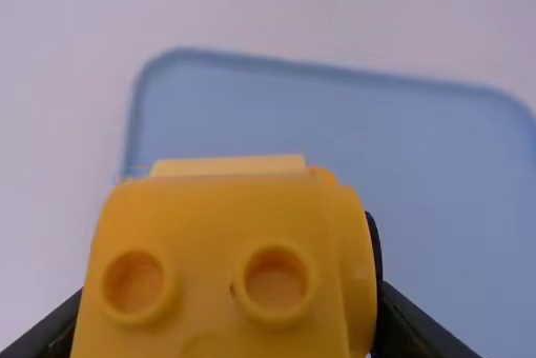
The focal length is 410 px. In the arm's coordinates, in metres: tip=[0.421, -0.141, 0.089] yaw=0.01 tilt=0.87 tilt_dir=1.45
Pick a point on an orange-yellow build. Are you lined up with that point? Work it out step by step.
Orange-yellow build: at (203, 303)
Where the gripper would land, going straight down: (237, 307)
Offset right in the picture ≈ -0.010 m
Offset up in the picture ≈ -0.001 m
Picture right, in the arm's axes = (cos(yaw), sin(yaw)) = (cos(0.01), sin(0.01)) = (1.000, 0.010)
Picture up, in the arm's axes = (-sin(yaw), cos(yaw)) = (-0.010, 1.000)
Move = offset right × picture right + offset up × picture up = -0.010 × (1.000, 0.010) + (-0.001) × (-0.010, 1.000) = (-0.010, -0.001) m
Goal = tip + move = (0.421, -0.141) + (-0.010, -0.001) = (0.411, -0.142) m
Length of the move = √((-0.010)² + (-0.001)²) = 0.010 m
Lined up (within 0.02 m)? 0.010 < 0.02, so yes
